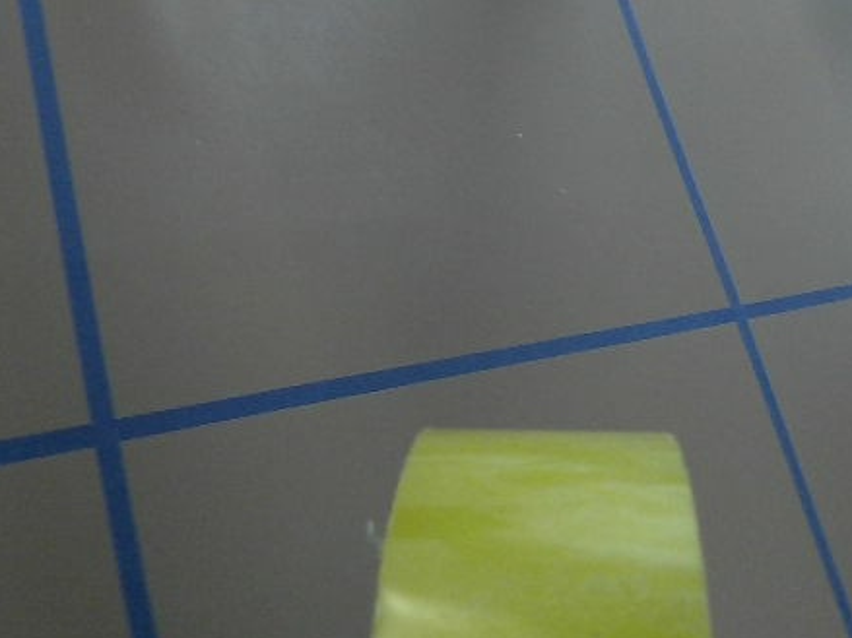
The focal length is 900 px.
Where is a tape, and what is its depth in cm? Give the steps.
Position in the image: (544, 576)
Edges: (381, 571), (703, 571)
Apparent size = 703 - 381 = 322 px
True size: about 4.9 cm
Distance = focal length * true size / apparent size = 900 * 4.9 / 322 = 13.7 cm
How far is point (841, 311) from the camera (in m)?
0.646
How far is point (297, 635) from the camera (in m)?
0.399
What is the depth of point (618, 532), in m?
0.140
